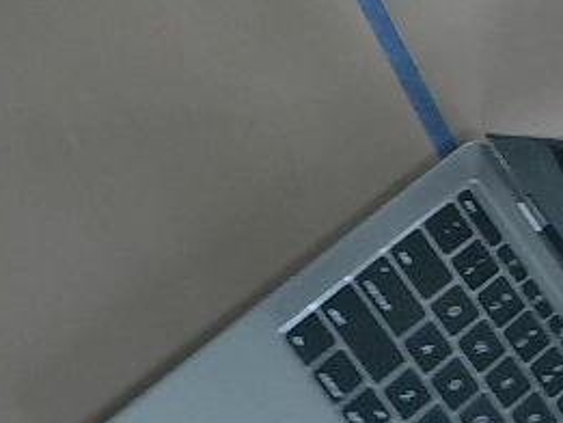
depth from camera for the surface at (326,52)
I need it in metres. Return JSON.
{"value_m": 0.420}
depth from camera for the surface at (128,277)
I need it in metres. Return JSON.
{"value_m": 0.404}
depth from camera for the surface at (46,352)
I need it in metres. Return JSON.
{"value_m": 0.398}
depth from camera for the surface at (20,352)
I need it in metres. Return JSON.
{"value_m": 0.396}
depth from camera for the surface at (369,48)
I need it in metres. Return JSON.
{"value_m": 0.423}
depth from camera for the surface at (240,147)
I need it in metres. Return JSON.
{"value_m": 0.413}
